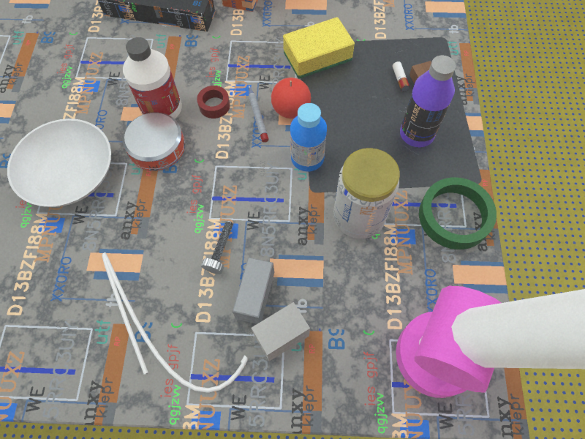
Measured from the camera, the farther of the marker seen at 258,115 and the jar seen at 365,192 is the marker.
Measured point to point, the point at 201,380 and the jar seen at 365,192 are 301 millimeters apart.
Compared with the point at 201,380, the point at 148,189 is farther from the lens by 112 millimeters.
The vector from the point at 307,145 to the bolt seen at 218,251 has a length of 185 millimeters.
From the look of it, the bolt seen at 218,251 is 648 millimeters from the camera.
Taking depth into account, the marker seen at 258,115 and the bottle seen at 151,79 are 165 millimeters apart.
The depth at the bottle seen at 151,79 is 675 millimeters.
From where the picture was taken, the point at 397,98 is about 776 millimeters away.
